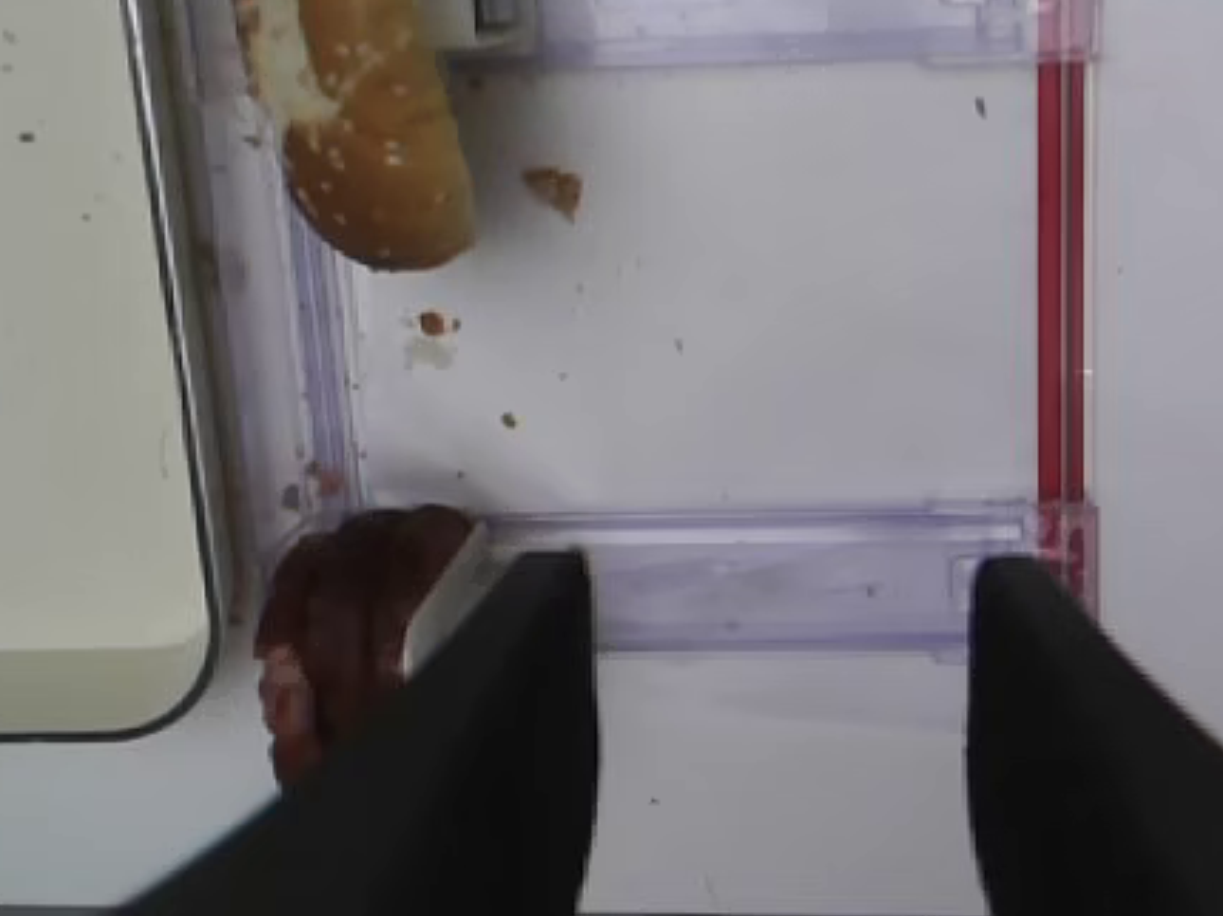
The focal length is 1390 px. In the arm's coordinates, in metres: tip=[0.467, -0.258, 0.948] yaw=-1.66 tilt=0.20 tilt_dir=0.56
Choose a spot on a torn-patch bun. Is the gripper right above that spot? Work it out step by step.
Torn-patch bun: pixel (342, 75)
Where the gripper would land: (879, 248)
Offset right in the image ≈ -0.083 m
Offset up in the image ≈ 0.041 m
Image right, in the arm's axes = (cos(yaw), sin(yaw)) = (cos(-1.66), sin(-1.66)) = (-0.089, -0.996)
Image up, in the arm's axes = (-sin(yaw), cos(yaw)) = (0.996, -0.089)
Move = offset right × image right + offset up × image up = -0.083 × (-0.089, -0.996) + 0.041 × (0.996, -0.089) = (0.048, 0.079) m
Target = tip + move = (0.467, -0.258) + (0.048, 0.079) = (0.515, -0.179) m
Distance to move = √(0.048² + 0.079²) = 0.092 m
Lined up (within 0.02 m)? 0.092 ≥ 0.02, so no
